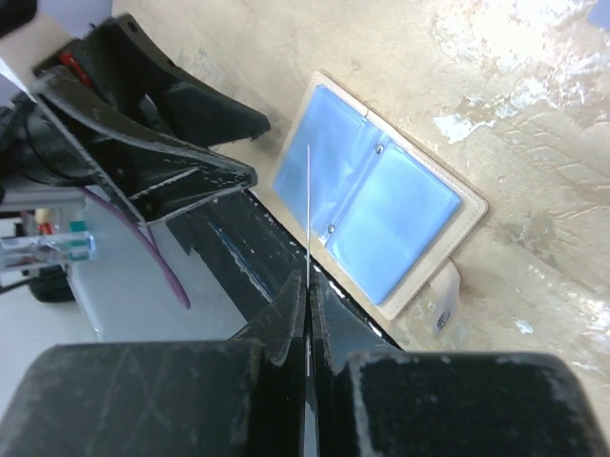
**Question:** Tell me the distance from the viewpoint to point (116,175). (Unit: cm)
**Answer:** I'd estimate 21.8 centimeters.

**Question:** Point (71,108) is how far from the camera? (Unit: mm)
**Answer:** About 186 millimeters.

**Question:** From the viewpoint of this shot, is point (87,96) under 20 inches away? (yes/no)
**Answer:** Yes

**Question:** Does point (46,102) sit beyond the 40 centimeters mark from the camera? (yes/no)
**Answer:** No

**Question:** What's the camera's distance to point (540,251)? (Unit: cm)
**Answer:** Estimated at 19.0 centimeters.

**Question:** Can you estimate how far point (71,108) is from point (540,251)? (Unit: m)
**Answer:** I get 0.248 meters.

